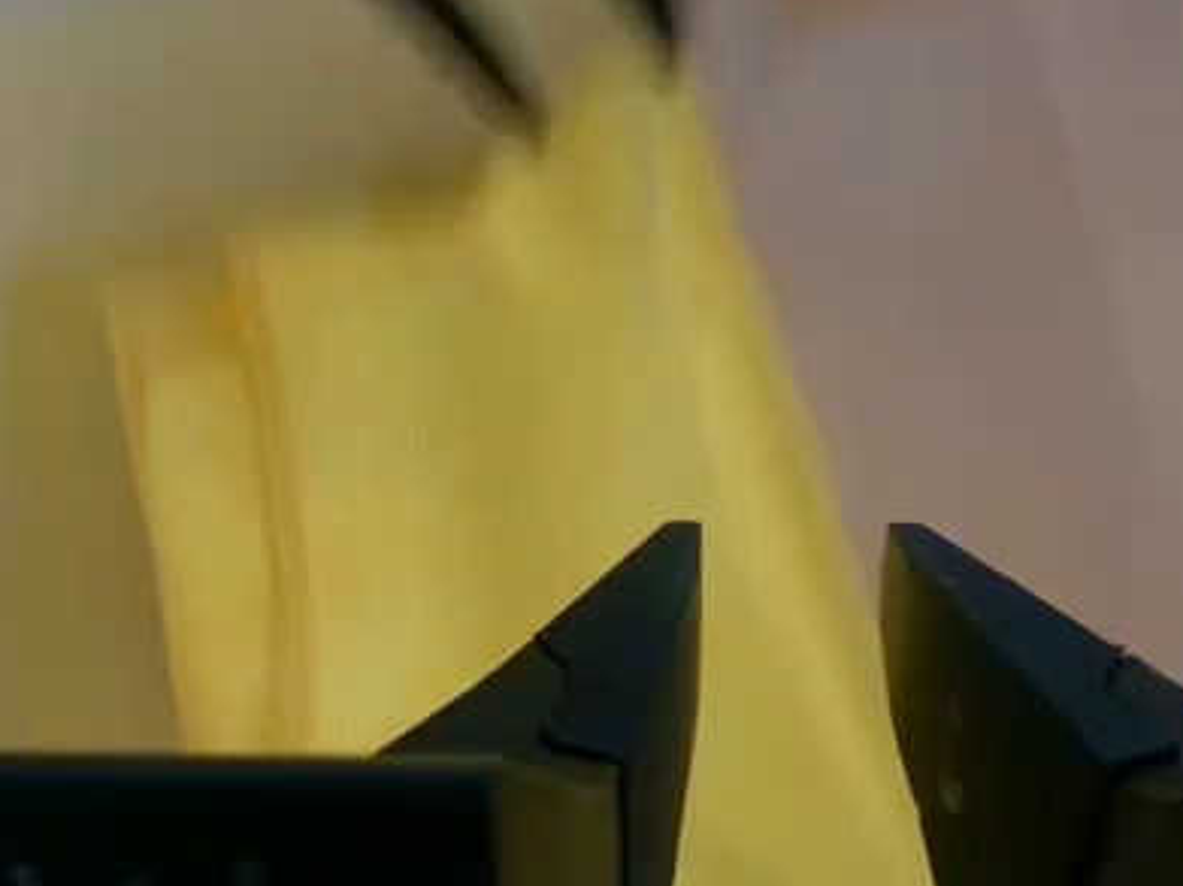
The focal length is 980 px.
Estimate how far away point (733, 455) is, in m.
0.235
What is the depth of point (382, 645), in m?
0.215
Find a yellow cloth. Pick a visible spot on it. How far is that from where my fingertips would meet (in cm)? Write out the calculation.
Where the fingertips would meet: at (796, 570), depth: about 11.0 cm
Yellow cloth: at (464, 385), depth: about 23.9 cm
Forward = object depth - fingertip depth = 23.9 - 11.0 = 12.9 cm
Right of the fingertips: about -6.9 cm
Down from the fingertips: about -2.2 cm
Distance = sqrt(forward^2 + right^2 + down^2) = sqrt(12.9^2 + (-6.9)^2 + (-2.2)^2) = 14.8 cm
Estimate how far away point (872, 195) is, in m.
0.265
